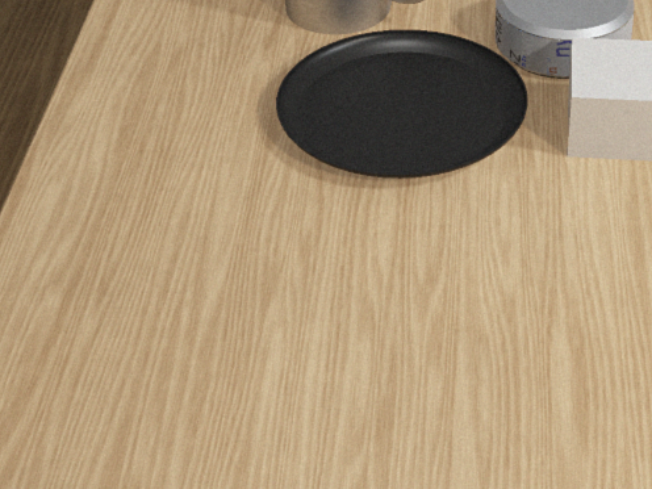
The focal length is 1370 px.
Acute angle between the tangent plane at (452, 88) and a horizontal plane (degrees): 0
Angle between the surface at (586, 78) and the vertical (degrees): 90
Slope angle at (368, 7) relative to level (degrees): 89
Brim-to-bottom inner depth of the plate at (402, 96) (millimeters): 9
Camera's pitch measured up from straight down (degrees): 49
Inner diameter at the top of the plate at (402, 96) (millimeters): 144
